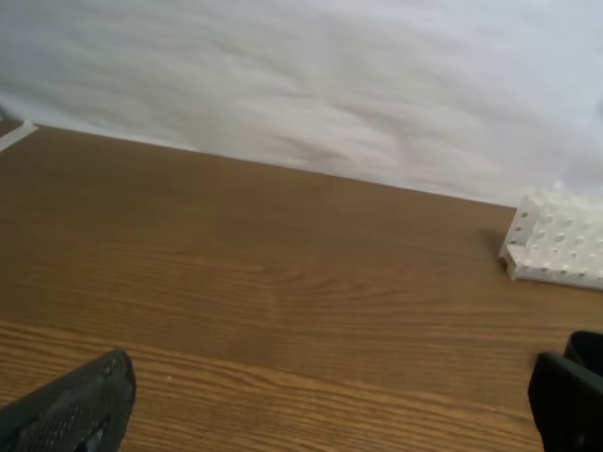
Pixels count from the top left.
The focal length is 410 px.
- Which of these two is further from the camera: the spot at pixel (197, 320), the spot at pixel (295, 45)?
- the spot at pixel (295, 45)
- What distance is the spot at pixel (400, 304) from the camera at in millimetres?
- approximately 390 mm
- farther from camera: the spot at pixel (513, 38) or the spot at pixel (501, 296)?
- the spot at pixel (513, 38)
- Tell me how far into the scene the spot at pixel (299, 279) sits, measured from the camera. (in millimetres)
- approximately 408 mm
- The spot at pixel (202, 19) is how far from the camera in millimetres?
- approximately 562 mm
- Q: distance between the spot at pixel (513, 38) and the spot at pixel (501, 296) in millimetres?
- approximately 337 mm
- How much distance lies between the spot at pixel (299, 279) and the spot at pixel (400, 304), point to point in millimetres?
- approximately 102 mm
